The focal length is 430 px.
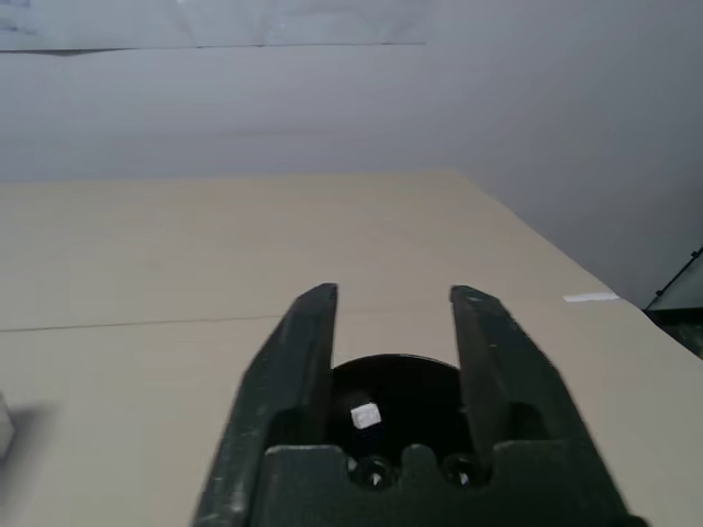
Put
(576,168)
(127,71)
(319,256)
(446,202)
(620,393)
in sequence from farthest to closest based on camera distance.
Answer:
(576,168), (127,71), (446,202), (319,256), (620,393)

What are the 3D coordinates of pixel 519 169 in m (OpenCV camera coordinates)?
(0.529, -0.286, 1.311)

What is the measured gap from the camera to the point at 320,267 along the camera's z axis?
1.858ft

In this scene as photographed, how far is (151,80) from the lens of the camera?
110.2 centimetres

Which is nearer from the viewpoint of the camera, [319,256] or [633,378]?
[633,378]

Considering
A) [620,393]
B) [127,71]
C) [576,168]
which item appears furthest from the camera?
[576,168]

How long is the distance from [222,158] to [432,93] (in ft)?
1.981

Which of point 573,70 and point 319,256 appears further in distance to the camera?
point 573,70

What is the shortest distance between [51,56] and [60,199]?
1.462 ft

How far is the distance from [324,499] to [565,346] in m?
0.404

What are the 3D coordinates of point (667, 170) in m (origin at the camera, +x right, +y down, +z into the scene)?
(1.034, -0.299, 1.375)

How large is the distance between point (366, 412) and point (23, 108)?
1.340 meters

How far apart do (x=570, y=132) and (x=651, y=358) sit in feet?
3.558

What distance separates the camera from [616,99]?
4.067 feet

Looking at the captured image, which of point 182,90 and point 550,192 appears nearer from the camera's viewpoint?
point 182,90

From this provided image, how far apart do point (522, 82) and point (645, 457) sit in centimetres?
113.7

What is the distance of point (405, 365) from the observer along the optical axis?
195 mm

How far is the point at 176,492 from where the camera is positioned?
271 mm

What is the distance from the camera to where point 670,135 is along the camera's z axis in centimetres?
131.4

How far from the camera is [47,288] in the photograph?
525 mm

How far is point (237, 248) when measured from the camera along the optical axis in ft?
2.054

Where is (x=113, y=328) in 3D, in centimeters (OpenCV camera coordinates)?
(-23.8, 6.7, 44.3)

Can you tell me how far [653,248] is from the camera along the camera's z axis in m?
1.527
